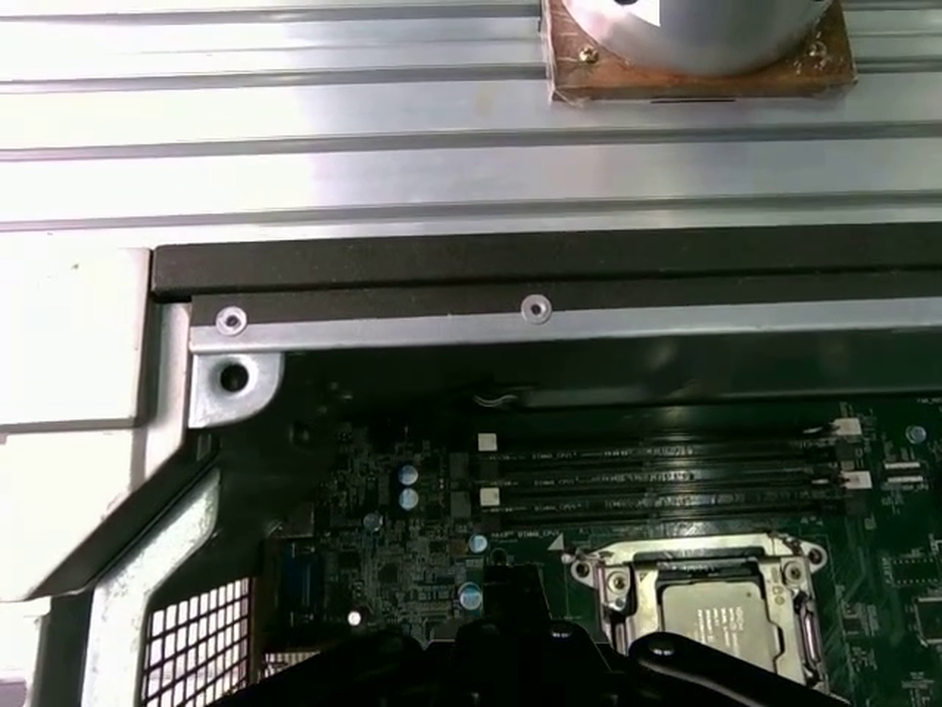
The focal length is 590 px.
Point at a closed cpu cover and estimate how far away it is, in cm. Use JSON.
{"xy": [692, 557], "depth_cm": 22.7}
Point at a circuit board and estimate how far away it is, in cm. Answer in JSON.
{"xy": [370, 516], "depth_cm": 23.0}
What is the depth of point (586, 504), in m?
0.233
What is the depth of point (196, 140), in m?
0.293
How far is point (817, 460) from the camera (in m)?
0.234
